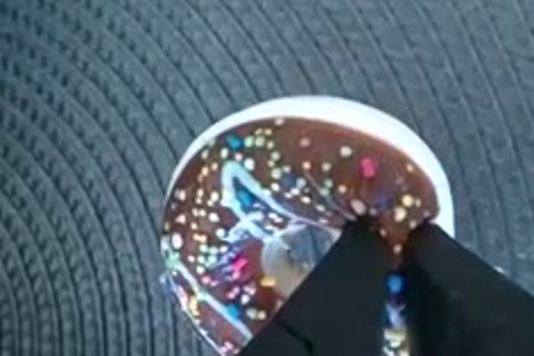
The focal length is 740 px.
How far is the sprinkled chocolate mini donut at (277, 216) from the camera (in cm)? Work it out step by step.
Real span: about 4.4 cm
Opposite edges: (164, 274), (410, 133)
Apparent span = sqrt((410 - 164)^2 + (274 - 133)^2) = 284 px
Distance from the camera = focal length * real span / apparent span = 740 * 4.4 / 284 = 11.5 cm
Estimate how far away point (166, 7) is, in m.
0.156
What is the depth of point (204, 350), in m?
0.155
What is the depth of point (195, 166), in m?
0.111
